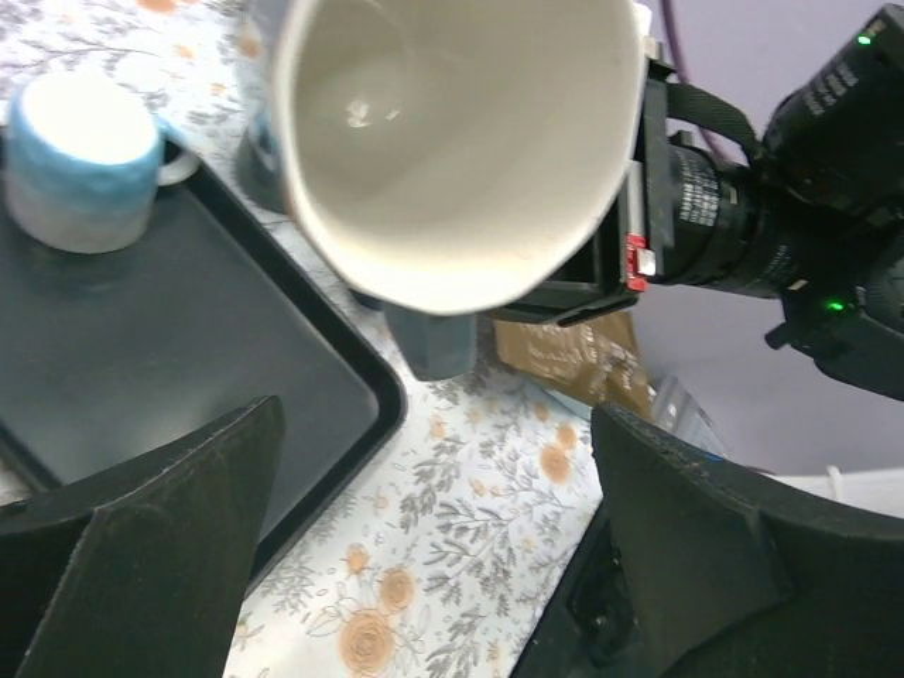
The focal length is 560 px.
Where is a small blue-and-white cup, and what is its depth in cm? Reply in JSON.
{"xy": [76, 163], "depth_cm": 32.4}
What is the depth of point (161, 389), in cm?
37.8
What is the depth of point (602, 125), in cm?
12.9
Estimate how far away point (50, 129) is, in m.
0.32
